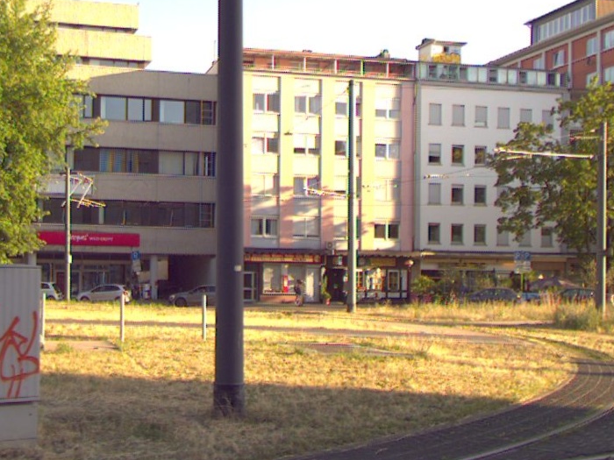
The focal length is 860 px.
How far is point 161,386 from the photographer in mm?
9995

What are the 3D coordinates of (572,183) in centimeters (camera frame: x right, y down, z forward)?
(1616, -270, 5888)

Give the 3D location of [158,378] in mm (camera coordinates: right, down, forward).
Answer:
(-1824, 1755, 10432)

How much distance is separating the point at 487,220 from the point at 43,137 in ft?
130

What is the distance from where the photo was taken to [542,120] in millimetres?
62292

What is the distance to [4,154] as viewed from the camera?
41791mm

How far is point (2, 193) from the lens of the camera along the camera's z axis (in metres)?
42.1

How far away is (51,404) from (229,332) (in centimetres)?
187

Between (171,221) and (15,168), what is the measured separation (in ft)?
80.1

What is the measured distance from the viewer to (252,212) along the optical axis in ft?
210

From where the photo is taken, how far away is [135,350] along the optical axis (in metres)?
13.2

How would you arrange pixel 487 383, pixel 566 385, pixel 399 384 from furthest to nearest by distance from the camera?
pixel 566 385 → pixel 487 383 → pixel 399 384

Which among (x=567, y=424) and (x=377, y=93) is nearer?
(x=567, y=424)

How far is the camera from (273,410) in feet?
29.1

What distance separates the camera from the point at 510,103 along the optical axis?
238 feet

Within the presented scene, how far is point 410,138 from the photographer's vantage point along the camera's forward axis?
2717 inches

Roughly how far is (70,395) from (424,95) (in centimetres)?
6324

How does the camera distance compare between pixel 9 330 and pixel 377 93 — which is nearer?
pixel 9 330

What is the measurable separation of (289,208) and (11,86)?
25497 mm

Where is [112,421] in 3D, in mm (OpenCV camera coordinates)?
(-1750, 1675, 7594)

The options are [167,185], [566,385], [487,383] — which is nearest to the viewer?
[487,383]

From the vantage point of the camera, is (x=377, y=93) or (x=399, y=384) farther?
(x=377, y=93)

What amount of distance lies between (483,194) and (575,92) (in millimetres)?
11656
